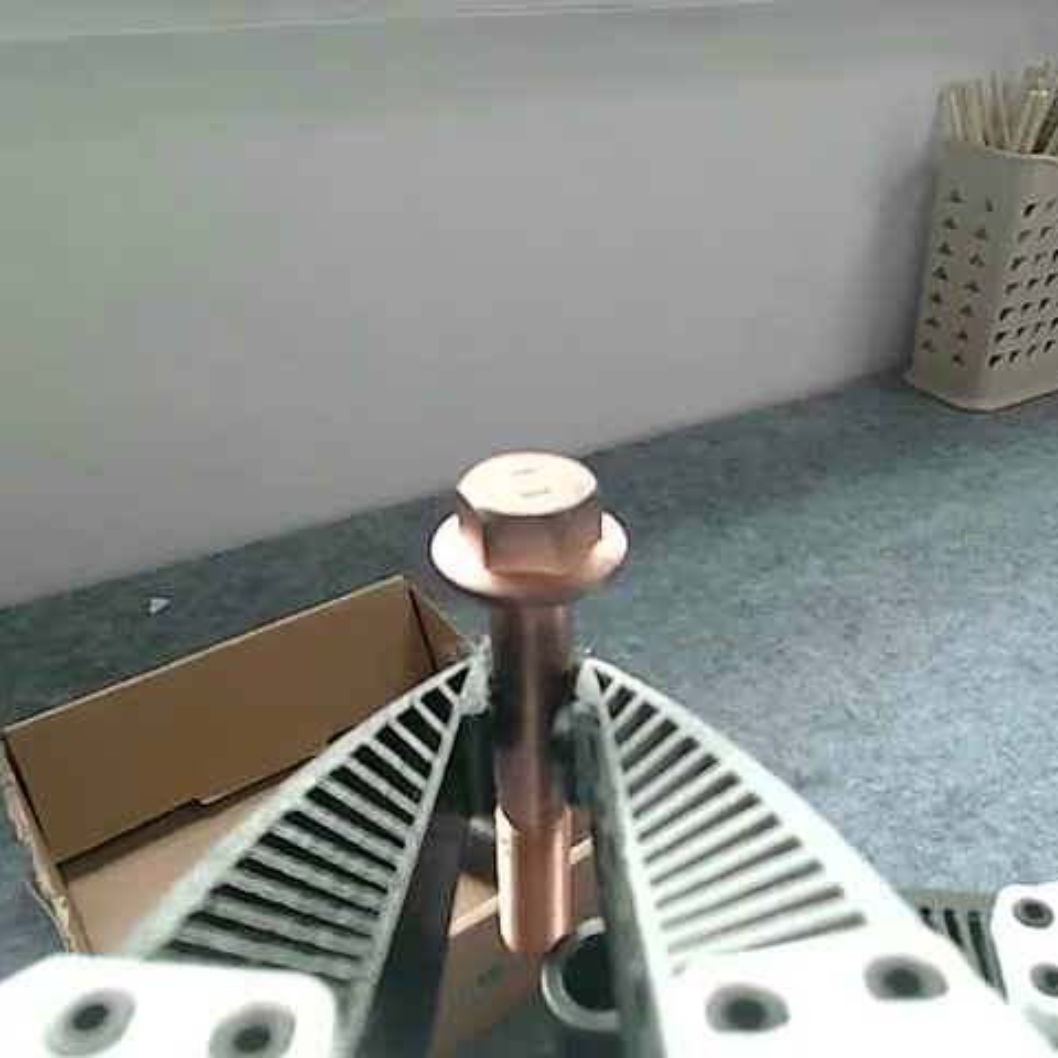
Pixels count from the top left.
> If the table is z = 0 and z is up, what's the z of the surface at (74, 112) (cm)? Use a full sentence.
Measured up from the table, the surface at (74, 112) is at 20.9 cm.
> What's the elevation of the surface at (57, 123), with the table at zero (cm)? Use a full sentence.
Measured up from the table, the surface at (57, 123) is at 20.6 cm.
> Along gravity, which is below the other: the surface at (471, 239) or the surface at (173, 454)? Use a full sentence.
The one that's lower is the surface at (173, 454).
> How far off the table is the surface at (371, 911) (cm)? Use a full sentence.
Relative to the table, the height of the surface at (371, 911) is 21.1 cm.
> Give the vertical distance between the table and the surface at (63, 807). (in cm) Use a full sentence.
The surface at (63, 807) is 2.7 cm above the table.
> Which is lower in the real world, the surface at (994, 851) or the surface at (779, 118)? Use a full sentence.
Of the surface at (994, 851) and the surface at (779, 118), the surface at (994, 851) is lower.
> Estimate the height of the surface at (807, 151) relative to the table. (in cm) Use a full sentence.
Measured up from the table, the surface at (807, 151) is at 15.6 cm.
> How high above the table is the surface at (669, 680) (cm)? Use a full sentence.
Measured up from the table, the surface at (669, 680) is at 0.0 cm.
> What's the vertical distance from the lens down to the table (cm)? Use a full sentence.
The camera is 28.7 cm above the table.
